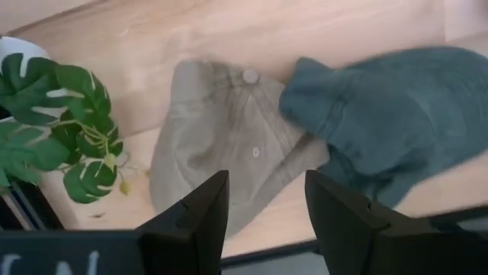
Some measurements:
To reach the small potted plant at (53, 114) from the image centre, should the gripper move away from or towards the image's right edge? Away from
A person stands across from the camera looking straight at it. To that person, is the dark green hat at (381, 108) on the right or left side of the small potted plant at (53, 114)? Left
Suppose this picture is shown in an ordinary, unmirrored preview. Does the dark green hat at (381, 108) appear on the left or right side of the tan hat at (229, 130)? Right
